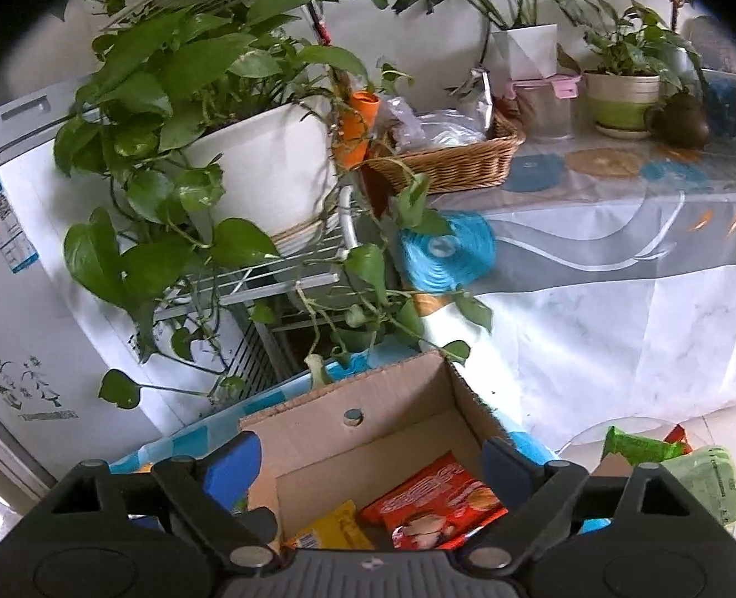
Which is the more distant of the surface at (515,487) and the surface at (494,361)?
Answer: the surface at (494,361)
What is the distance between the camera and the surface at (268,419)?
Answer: approximately 33.2 cm
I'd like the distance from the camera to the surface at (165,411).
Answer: approximately 48.5 cm
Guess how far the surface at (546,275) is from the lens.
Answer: approximately 43.5 cm
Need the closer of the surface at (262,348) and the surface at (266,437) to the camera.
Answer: the surface at (266,437)
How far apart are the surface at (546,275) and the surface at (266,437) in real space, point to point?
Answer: approximately 33.7 cm
